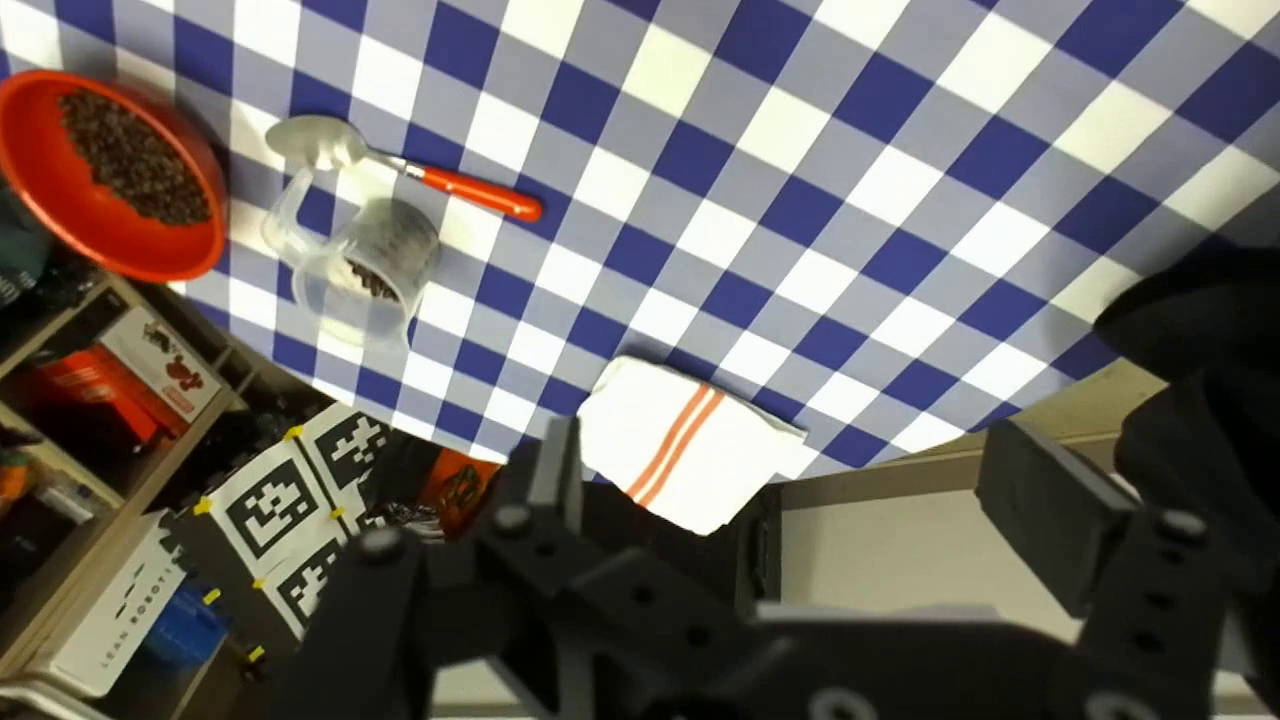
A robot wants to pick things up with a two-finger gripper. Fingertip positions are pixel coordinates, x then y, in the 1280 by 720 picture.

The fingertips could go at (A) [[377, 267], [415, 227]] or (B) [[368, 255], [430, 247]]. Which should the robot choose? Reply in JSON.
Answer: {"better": "A", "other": "slips"}

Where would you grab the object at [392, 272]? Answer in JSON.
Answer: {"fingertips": [[331, 217], [442, 289]]}

